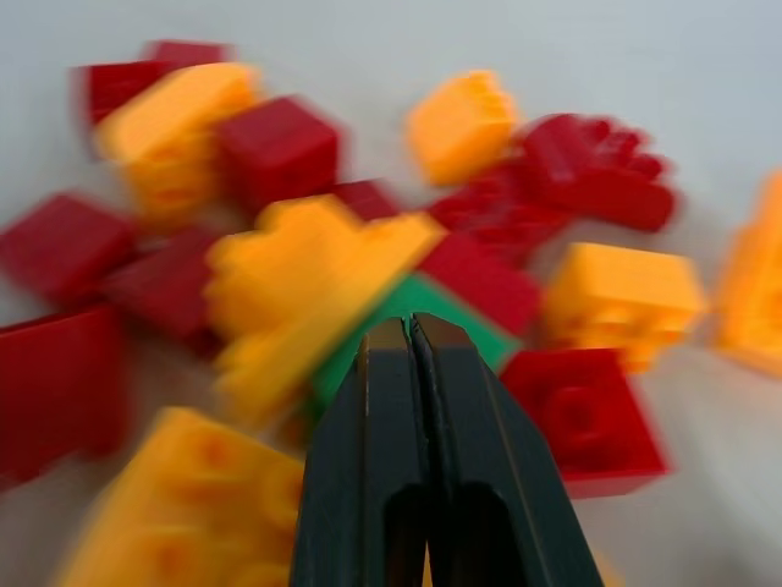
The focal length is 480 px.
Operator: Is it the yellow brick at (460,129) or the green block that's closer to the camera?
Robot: The green block
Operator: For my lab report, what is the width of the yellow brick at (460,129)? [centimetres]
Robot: 3.8 centimeters
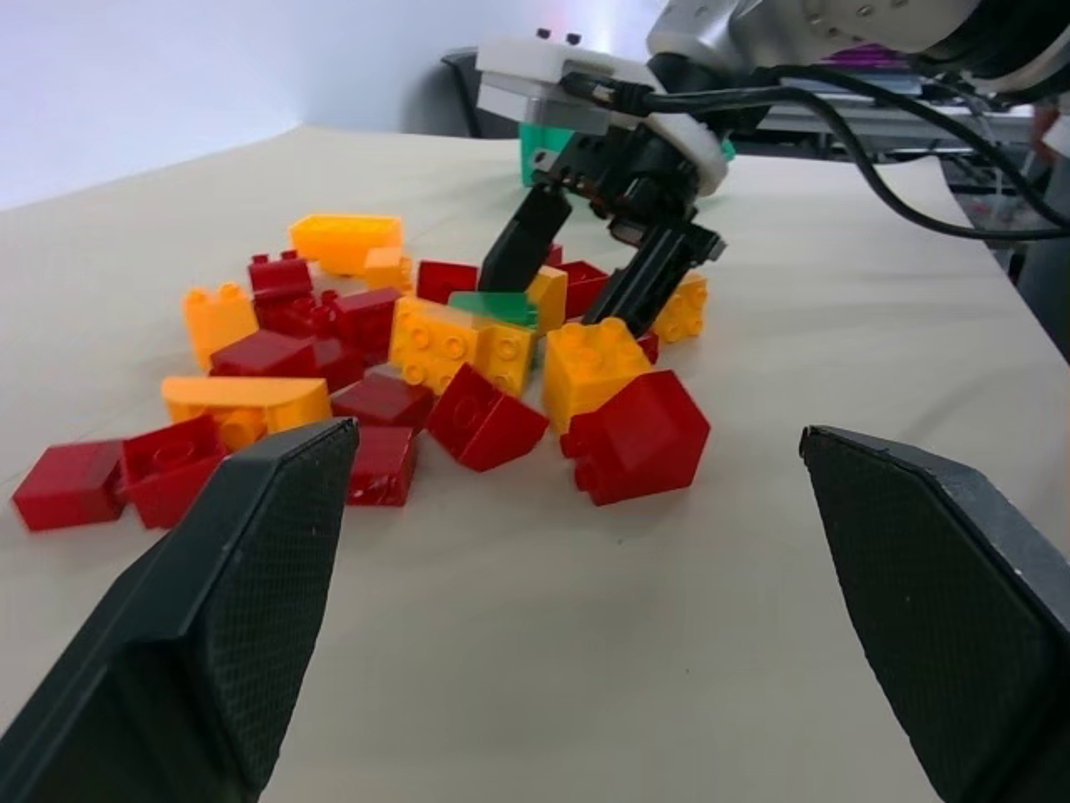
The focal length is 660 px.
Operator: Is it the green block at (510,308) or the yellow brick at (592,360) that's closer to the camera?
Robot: The yellow brick
